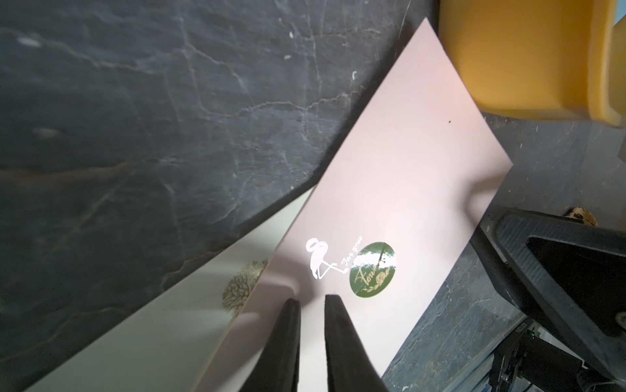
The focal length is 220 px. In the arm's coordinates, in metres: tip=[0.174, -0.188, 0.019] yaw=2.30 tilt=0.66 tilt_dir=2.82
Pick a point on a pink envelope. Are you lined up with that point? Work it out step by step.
Pink envelope: at (400, 190)
Going straight down, the gripper lands at: (310, 309)
Offset right in the picture ~ 0.053 m
Offset up in the picture ~ 0.045 m
Picture right, in the arm's axes = (cos(yaw), sin(yaw)) = (cos(2.30), sin(2.30)) = (-0.666, 0.746)
Picture up, in the arm's axes = (-sin(yaw), cos(yaw)) = (-0.746, -0.666)
Move = offset right * picture right + offset up * picture up = 0.053 * (-0.666, 0.746) + 0.045 * (-0.746, -0.666) = (-0.069, 0.010) m
Target = tip + move = (0.174, -0.188) + (-0.069, 0.010) = (0.105, -0.178) m
Length of the move = sqrt((-0.069)**2 + 0.010**2) = 0.070 m
Lined up (within 0.02 m)? 0.070 >= 0.02, so no
